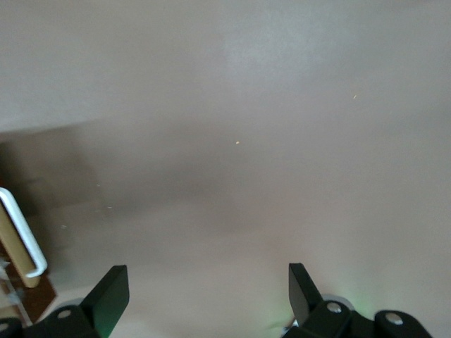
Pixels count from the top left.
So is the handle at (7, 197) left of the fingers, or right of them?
Left.
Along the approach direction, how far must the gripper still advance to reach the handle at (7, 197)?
27.8 cm.
